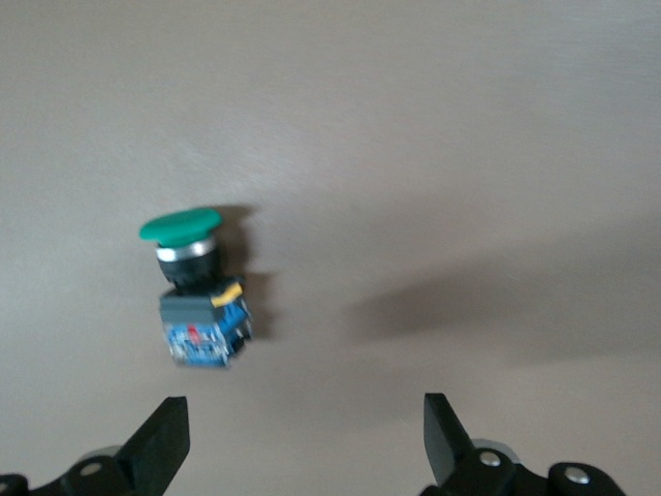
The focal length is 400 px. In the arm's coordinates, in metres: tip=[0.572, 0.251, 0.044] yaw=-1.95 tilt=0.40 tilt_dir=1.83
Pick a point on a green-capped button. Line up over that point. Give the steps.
Green-capped button: pixel (178, 229)
Spot straight below the gripper: (343, 343)
Gap right in the picture ≈ -0.073 m
Gap up in the picture ≈ 0.062 m
Picture right, in the arm's axes = (cos(yaw), sin(yaw)) = (cos(-1.95), sin(-1.95)) = (-0.370, -0.929)
Picture up, in the arm's axes = (-sin(yaw), cos(yaw)) = (0.929, -0.370)
Move = gap right * picture right + gap up * picture up = -0.073 * (-0.370, -0.929) + 0.062 * (0.929, -0.370) = (0.085, 0.045) m
Target = tip + move = (0.572, 0.251) + (0.085, 0.045) = (0.657, 0.296) m
Distance to move = sqrt(0.085^2 + 0.045^2) = 0.096 m
Lined up already (within 0.02 m)? 0.096 >= 0.02, so no
